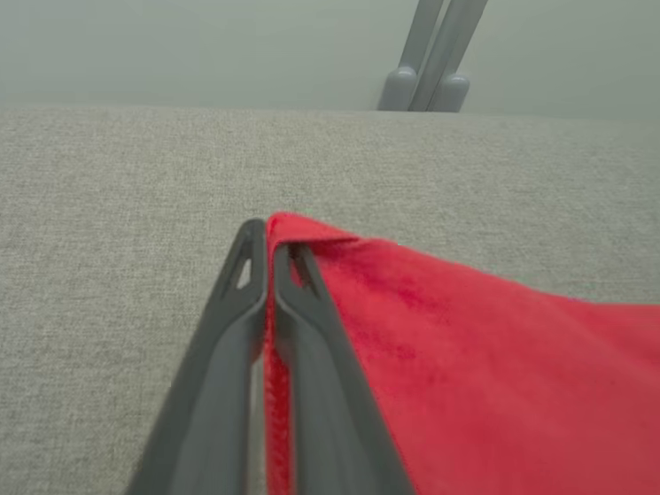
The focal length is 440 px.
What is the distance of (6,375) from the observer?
5.21 inches

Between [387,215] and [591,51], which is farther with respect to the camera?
[591,51]

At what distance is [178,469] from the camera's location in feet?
0.177

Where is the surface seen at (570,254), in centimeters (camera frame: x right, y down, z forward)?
(10.6, 0.2, 21.4)

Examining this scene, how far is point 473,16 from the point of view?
52.1 centimetres

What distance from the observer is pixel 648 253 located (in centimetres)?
22.4

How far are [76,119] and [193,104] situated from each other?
0.347m

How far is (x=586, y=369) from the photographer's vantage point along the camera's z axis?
0.169m

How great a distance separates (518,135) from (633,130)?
0.090 m

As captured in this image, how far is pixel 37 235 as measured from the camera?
0.167 meters

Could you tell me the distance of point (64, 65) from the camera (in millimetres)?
474

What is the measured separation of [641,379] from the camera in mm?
173

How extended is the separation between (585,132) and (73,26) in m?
0.510

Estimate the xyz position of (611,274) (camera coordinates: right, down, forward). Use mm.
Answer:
(121, 11, 210)

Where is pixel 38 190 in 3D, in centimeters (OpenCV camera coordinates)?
(-13.6, -2.6, 18.3)

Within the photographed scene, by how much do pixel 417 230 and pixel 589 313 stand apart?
72mm

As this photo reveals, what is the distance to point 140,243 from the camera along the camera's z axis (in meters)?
0.174

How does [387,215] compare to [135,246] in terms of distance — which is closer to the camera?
[135,246]

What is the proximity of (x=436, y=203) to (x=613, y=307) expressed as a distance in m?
0.081

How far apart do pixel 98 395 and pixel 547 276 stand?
18.2 centimetres

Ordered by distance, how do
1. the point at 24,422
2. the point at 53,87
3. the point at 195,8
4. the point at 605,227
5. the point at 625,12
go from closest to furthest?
the point at 24,422 → the point at 605,227 → the point at 195,8 → the point at 53,87 → the point at 625,12

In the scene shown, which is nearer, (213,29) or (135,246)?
(135,246)

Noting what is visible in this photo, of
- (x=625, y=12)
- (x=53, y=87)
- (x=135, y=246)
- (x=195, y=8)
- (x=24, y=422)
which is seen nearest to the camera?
(x=24, y=422)
